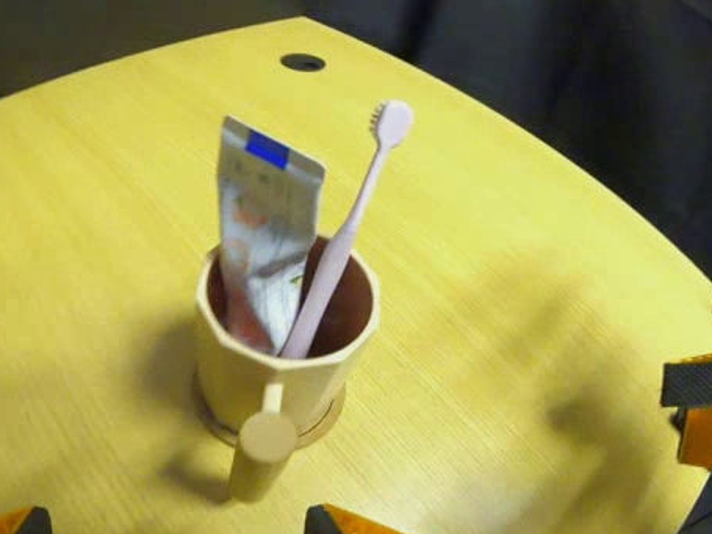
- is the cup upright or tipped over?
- upright
- Distance between the cup seen at [285, 345] and the coaster seen at [329, 422] please
- 3.9 inches
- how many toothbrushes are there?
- just one
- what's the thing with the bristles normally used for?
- it's used for brushing teeth.
- Tell me how far into the scene the coaster seen at [329, 422] sits, measured from the camera.
- 11.1 inches
- Tell me the distance from the viewpoint to the cup seen at [285, 345].
- 8.2 inches
- Looking at this photo, what's the depth of point [388, 470]?
- 10.8 inches
